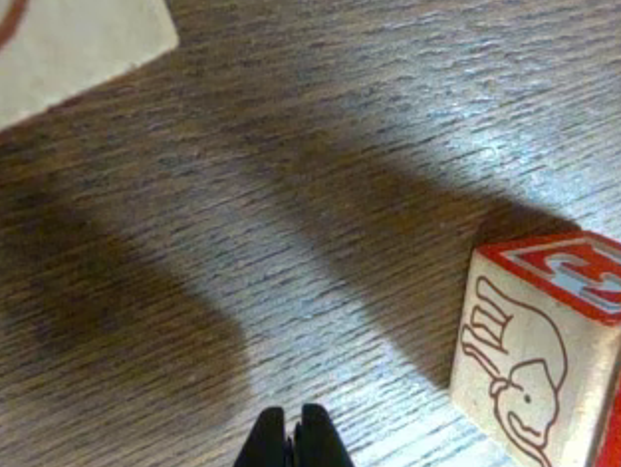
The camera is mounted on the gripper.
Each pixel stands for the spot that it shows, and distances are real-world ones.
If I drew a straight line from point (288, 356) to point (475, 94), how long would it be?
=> 51 mm
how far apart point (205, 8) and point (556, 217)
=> 77 mm
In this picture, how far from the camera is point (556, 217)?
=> 121 mm
